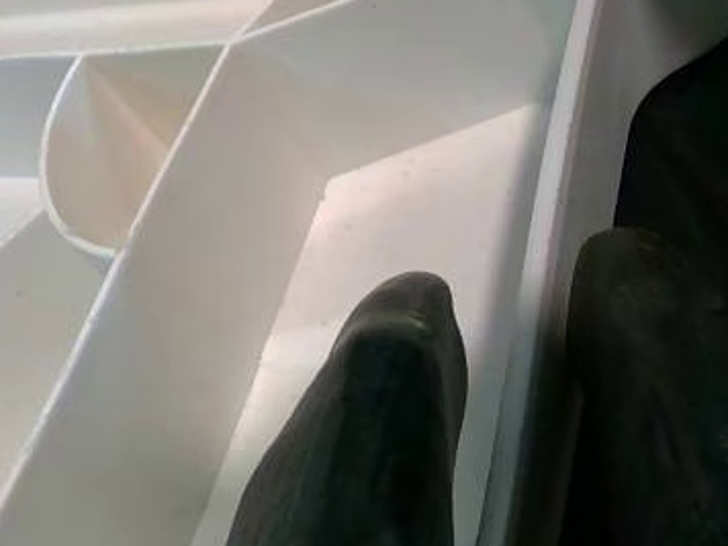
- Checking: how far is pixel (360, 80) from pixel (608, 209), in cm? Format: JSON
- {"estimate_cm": 5.2}
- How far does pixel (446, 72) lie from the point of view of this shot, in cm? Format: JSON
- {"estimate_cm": 14.5}
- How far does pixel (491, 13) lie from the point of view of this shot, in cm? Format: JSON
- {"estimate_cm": 13.5}
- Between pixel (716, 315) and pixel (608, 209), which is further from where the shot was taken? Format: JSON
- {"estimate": "pixel (608, 209)"}
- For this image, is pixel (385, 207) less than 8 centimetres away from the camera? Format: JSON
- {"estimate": false}
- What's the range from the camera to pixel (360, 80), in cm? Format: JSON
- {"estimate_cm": 14.7}
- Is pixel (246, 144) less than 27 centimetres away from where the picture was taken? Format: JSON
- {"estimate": true}
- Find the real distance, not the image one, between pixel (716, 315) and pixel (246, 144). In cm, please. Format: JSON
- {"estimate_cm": 9.3}
